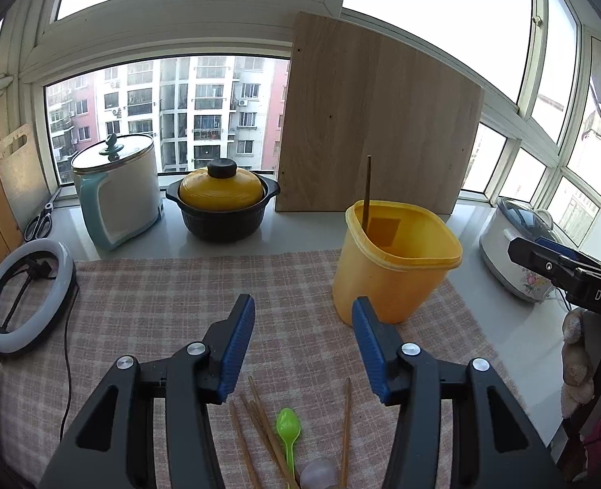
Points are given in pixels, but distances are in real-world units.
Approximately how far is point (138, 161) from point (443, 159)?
69.1 centimetres

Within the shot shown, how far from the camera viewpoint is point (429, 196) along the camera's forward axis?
61.5 centimetres

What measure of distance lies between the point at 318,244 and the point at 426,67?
1.569 ft

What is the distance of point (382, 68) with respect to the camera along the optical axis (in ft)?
1.288

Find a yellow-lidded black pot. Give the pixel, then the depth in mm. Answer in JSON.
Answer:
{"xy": [224, 206], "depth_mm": 366}

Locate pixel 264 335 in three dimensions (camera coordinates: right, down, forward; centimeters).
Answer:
(-4.6, 11.5, 29.8)

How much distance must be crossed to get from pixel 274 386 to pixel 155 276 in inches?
9.31

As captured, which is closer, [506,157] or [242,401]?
[242,401]

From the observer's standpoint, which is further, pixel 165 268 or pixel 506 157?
pixel 506 157

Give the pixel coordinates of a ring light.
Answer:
[26, 295]

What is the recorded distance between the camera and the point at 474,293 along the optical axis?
1.347 feet

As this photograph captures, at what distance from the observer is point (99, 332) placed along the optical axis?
0.235 metres

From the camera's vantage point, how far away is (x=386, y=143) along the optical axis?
19.43 inches

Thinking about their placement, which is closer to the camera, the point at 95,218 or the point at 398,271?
the point at 398,271

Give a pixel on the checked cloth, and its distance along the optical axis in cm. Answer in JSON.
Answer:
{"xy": [171, 299], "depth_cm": 30.8}

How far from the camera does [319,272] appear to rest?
0.399m

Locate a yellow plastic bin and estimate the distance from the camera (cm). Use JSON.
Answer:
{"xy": [397, 262], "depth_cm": 22.9}

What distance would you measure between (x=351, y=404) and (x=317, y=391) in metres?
0.044

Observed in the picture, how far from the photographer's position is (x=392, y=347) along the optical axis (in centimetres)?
8.0

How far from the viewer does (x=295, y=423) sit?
210mm

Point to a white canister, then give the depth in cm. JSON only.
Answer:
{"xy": [117, 194], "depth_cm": 30.7}

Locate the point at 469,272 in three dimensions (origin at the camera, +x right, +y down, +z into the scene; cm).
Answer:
(38.4, 6.5, 46.7)

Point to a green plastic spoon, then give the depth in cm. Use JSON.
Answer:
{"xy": [288, 428], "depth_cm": 20.3}
